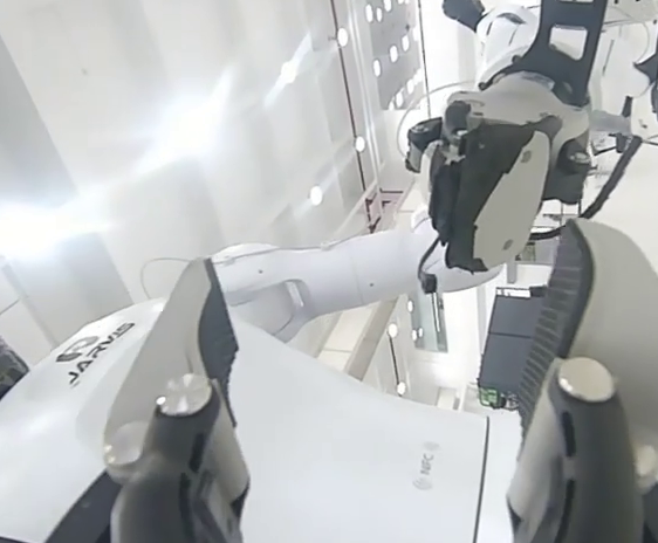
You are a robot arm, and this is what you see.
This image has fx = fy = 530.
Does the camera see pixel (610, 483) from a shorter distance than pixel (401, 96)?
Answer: yes
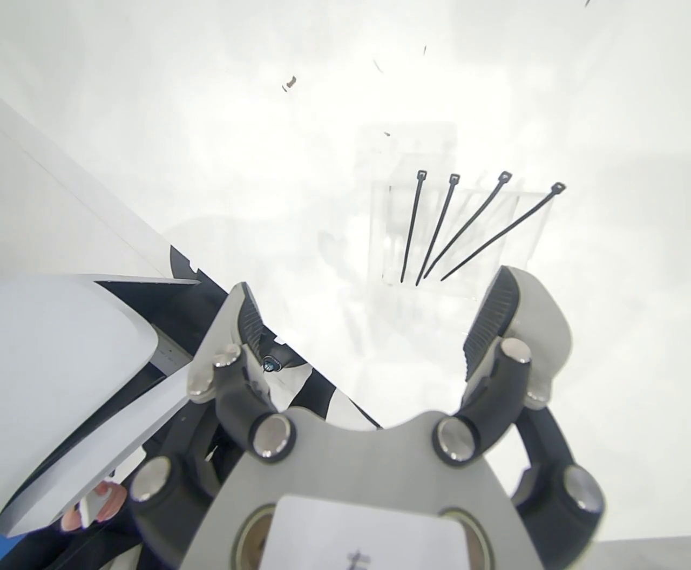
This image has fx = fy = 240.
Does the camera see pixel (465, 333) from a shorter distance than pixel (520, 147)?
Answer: no
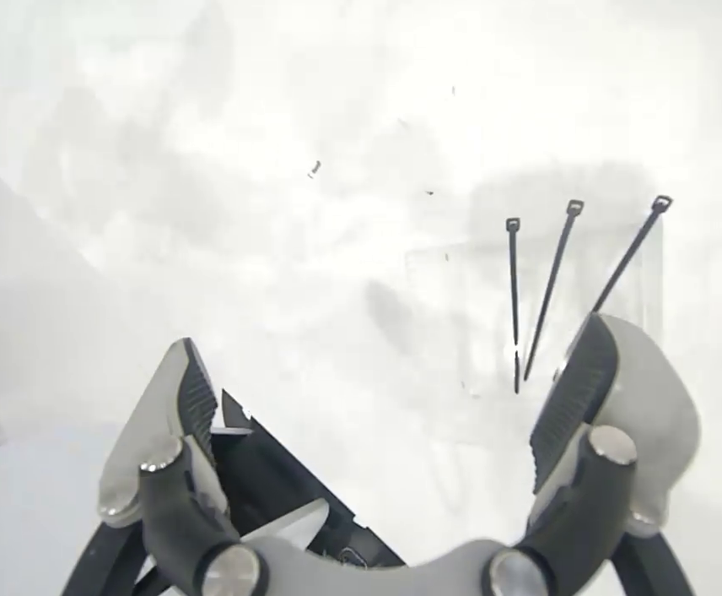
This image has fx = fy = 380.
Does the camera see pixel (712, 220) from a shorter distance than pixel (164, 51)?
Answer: yes
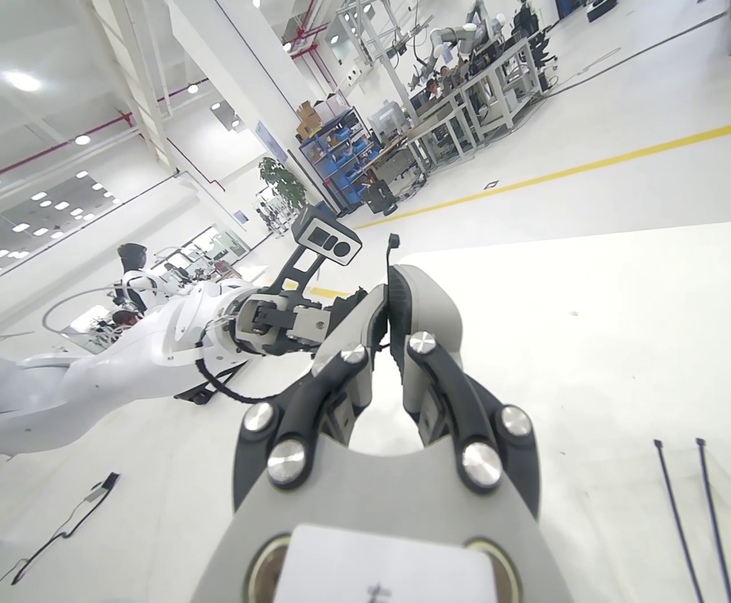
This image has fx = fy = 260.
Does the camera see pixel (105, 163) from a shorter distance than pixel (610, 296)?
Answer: no
